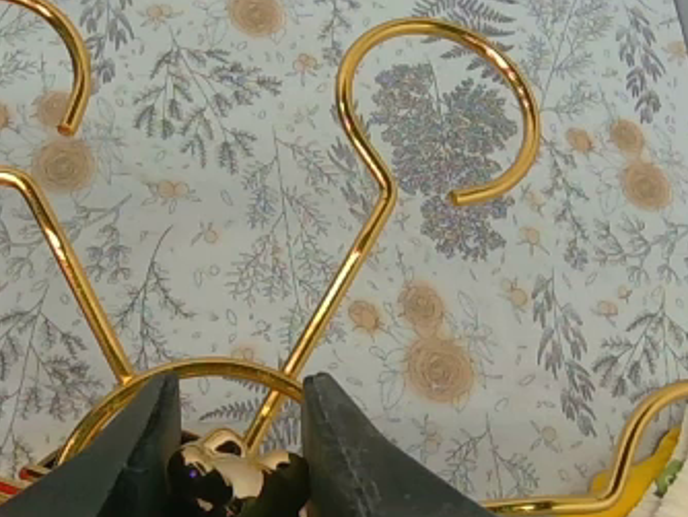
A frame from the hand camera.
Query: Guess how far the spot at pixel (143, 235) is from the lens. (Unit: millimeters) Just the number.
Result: 483
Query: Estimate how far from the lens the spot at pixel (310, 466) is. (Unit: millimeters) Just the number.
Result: 126
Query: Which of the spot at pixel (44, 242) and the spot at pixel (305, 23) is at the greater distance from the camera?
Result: spot at pixel (305, 23)
